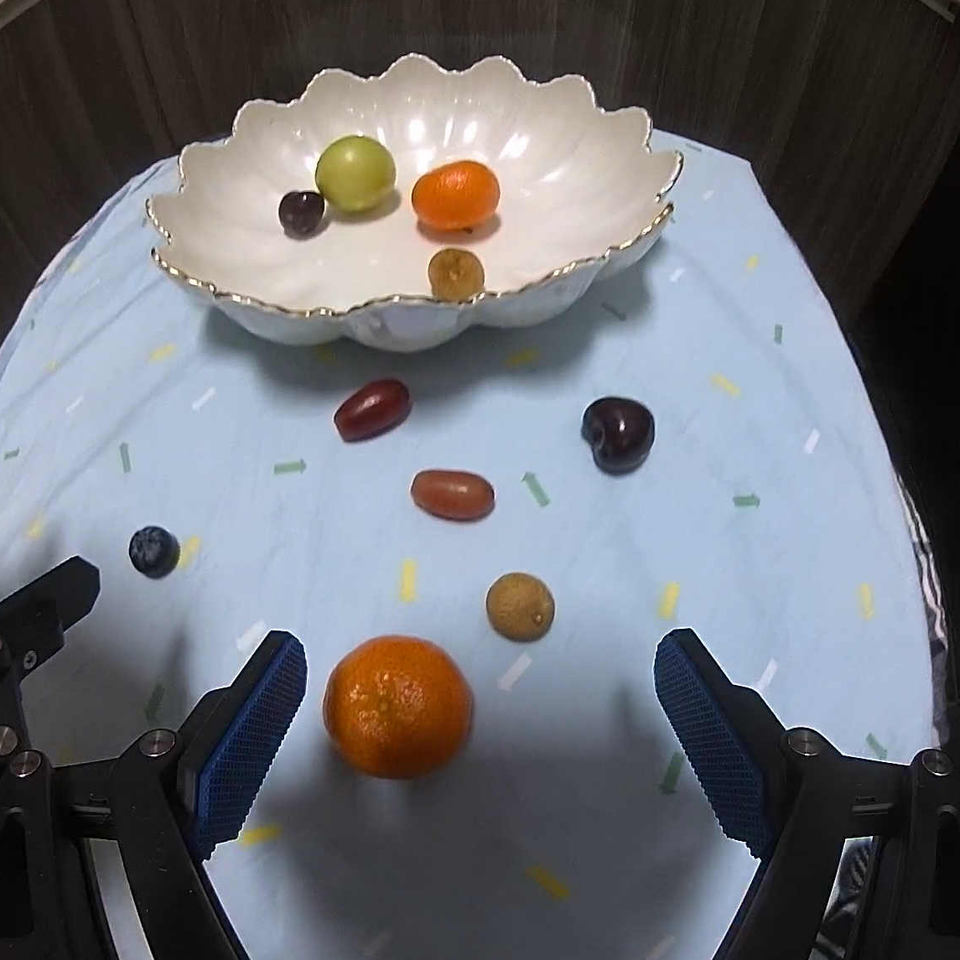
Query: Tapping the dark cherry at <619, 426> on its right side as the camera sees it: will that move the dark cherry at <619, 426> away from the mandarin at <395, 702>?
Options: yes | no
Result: no
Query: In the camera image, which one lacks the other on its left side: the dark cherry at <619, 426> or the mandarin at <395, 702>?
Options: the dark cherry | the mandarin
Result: the mandarin
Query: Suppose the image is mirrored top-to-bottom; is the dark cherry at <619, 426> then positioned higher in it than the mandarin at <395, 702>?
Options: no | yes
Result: no
